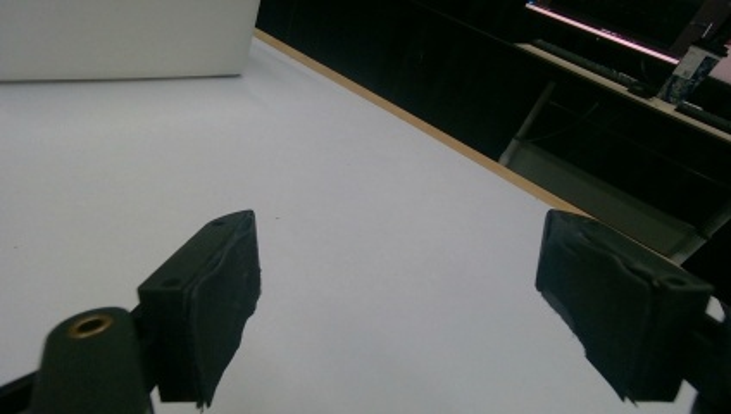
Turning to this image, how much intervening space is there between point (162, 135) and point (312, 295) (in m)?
0.186

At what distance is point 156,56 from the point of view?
0.347 m

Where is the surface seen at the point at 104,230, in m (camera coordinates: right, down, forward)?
(-0.144, 0.013, 0.206)

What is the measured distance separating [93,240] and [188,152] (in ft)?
0.358

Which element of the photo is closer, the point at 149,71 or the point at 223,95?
the point at 149,71

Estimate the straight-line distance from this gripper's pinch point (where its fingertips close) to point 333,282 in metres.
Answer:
0.130

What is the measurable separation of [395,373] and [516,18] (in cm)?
169.4

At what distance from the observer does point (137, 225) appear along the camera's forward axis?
0.216m

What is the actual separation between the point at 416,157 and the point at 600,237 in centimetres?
34.9

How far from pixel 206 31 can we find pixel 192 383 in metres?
0.387

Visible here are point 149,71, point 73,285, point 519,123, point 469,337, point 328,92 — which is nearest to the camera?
point 73,285

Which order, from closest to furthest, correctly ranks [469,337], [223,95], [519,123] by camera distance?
1. [469,337]
2. [223,95]
3. [519,123]

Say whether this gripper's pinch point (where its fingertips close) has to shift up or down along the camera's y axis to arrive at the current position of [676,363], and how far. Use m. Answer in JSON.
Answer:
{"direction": "down", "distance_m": 0.022}

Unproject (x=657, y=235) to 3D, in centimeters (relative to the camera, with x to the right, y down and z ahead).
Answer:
(119.4, 11.7, 151.5)

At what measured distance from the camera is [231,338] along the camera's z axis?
7.8cm

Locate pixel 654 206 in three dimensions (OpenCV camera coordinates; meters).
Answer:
(1.188, -0.002, 1.526)

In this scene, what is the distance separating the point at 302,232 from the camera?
0.851 feet

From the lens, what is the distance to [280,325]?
196mm

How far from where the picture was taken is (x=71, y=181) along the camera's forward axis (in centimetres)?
22.6

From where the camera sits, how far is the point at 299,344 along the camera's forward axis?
0.627ft

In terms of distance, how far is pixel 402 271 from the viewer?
261 millimetres

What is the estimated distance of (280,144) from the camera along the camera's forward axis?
13.61 inches

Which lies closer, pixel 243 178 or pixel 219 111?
pixel 243 178

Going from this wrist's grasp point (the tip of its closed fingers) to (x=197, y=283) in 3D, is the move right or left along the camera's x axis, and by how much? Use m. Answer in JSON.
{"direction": "left", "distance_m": 0.037}

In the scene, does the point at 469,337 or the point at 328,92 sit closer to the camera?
the point at 469,337

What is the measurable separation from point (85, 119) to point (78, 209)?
10.6 cm

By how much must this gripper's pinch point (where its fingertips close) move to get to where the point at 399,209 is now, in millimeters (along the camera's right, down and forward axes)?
(21, -4, 211)
